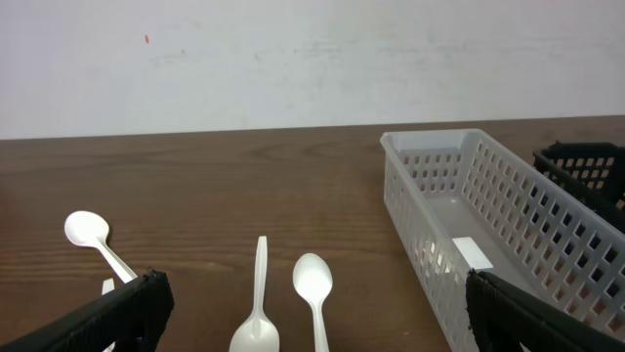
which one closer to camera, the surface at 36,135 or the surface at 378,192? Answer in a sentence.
In the comparison between the surface at 36,135 and the surface at 378,192, the closer to the camera is the surface at 378,192.
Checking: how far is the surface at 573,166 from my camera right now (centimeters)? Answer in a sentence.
Looking through the camera, the surface at 573,166 is about 37.2 cm away.
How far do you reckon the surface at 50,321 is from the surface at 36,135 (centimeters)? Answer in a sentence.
The surface at 50,321 and the surface at 36,135 are 47.7 cm apart.
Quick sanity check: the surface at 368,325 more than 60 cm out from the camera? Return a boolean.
false
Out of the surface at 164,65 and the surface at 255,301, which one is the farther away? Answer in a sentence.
Comparing the surface at 164,65 with the surface at 255,301, the object at greater depth is the surface at 164,65.
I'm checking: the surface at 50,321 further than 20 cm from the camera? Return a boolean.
true
